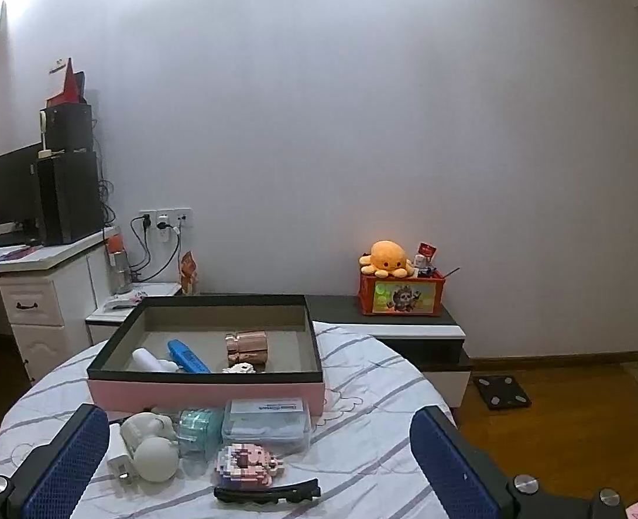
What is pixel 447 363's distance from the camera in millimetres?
1278

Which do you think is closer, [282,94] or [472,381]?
[282,94]

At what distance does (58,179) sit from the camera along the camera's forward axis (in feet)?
3.60

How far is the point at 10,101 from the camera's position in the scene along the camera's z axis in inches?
49.85

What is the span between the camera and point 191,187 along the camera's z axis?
4.790ft

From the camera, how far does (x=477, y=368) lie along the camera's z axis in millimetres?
1710

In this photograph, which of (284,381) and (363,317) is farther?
(363,317)

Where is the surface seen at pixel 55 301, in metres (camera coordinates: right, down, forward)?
(-0.908, 0.125, 1.010)

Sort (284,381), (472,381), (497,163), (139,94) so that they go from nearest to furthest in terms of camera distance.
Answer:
1. (284,381)
2. (139,94)
3. (497,163)
4. (472,381)

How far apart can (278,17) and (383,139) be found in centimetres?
68.9

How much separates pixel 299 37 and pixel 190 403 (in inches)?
57.48

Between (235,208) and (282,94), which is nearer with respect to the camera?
(282,94)

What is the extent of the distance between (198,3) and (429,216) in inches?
54.28

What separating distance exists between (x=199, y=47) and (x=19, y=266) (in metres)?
1.14

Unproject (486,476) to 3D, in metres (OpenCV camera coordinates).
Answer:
(0.043, 0.049, 0.069)

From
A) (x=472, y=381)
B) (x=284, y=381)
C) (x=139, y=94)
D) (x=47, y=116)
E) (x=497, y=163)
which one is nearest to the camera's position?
(x=284, y=381)

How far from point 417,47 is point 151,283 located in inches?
62.89

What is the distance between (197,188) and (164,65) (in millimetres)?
590

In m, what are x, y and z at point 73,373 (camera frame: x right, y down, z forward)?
(-0.348, 0.157, 0.410)

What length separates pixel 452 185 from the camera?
1500 mm

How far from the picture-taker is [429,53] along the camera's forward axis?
1.35 meters

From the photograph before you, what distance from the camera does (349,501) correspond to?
0.872ft

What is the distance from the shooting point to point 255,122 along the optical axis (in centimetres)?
140.6
